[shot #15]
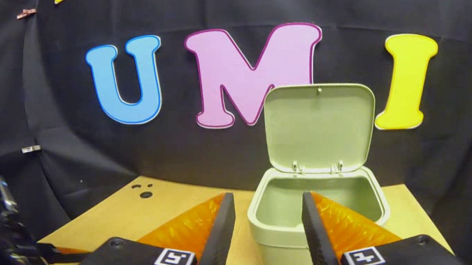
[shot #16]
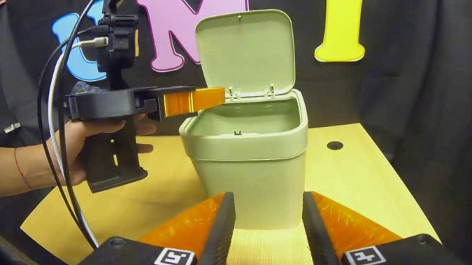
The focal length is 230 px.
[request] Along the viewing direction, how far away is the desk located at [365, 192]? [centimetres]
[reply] 46.9
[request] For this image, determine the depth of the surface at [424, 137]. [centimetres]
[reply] 57.5
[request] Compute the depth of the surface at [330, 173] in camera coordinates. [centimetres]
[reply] 56.4
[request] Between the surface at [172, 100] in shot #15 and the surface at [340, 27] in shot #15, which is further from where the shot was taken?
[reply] surface at [172, 100] in shot #15
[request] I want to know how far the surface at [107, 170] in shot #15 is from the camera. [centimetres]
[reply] 90.5
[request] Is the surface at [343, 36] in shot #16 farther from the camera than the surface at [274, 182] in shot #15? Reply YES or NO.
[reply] YES
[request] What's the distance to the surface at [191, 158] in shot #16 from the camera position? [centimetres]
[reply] 35.4
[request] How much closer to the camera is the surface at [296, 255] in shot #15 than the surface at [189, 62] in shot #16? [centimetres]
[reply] 37.2
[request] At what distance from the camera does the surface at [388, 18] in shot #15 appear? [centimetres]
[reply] 37.8
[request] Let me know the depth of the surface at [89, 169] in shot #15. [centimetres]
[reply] 87.5
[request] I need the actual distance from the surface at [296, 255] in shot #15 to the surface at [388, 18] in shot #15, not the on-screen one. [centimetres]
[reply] 58.7
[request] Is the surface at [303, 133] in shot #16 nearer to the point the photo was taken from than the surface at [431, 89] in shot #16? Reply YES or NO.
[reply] YES
